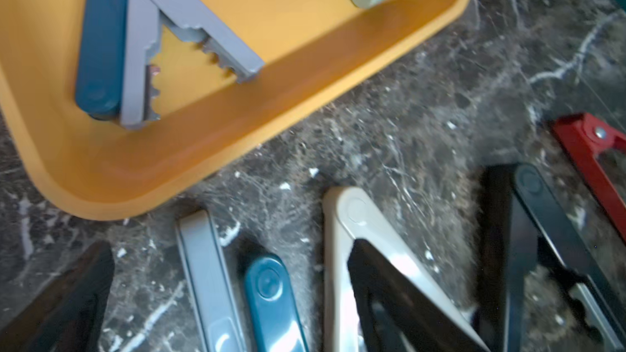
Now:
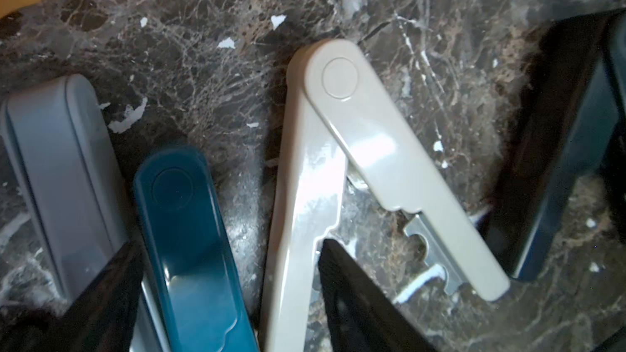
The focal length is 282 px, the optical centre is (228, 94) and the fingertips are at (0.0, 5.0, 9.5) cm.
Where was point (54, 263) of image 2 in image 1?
[204, 331]
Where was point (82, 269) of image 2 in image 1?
[220, 336]
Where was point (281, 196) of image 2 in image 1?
[329, 294]
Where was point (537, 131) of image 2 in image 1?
[491, 244]
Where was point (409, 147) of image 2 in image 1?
[408, 256]
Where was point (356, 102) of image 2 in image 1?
[369, 225]
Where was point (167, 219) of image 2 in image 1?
[267, 306]
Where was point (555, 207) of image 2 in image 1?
[516, 301]
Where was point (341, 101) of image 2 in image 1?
[360, 224]
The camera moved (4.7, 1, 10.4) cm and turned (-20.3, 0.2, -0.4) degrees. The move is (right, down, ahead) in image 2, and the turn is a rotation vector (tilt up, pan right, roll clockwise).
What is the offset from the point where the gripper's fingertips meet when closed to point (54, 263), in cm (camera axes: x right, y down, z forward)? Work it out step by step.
Match in image 1: (204, 331)
Lens distortion: small
With the camera's turn undone = (204, 331) rotated by (20.3, -0.2, 0.4) degrees = (207, 195)
Shift in x = 207 - 54 = 153 px
Pixels from centre = 207 - 228 = -21 px
Depth = (focal length * move right - pixels from centre * move ahead) / shift = (282 * 4.7 - (-21) * 10.4) / 153 = (1325.4 - (-218.4)) / 153 = 1543.8 / 153 = 10.1 cm
Right of the camera ≈ -6.2 cm
Down from the camera ≈ 5.7 cm
Offset = (right, down, depth) - fingertips = (-6.2, 5.7, 10.1) - (0.0, 5.0, 9.5) = (-6.2, 0.7, 0.6) cm
Between the fingers? no
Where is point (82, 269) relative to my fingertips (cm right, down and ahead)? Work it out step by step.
Match in image 1: (220, 336)
Lens distortion: small
With the camera's turn undone = (220, 336) rotated by (20.3, -0.2, 0.4) degrees = (220, 198)
Shift in x = 220 - 82 = 138 px
Pixels from centre = 220 - 228 = -8 px
Depth = (focal length * move right - pixels from centre * move ahead) / shift = (282 * 4.7 - (-8) * 10.4) / 138 = (1325.4 - (-83.2)) / 138 = 1408.6 / 138 = 10.2 cm
Right of the camera ≈ -5.3 cm
Down from the camera ≈ 5.9 cm
Offset = (right, down, depth) - fingertips = (-5.3, 5.9, 10.2) - (0.0, 5.0, 9.5) = (-5.3, 0.9, 0.7) cm
Between the fingers? no
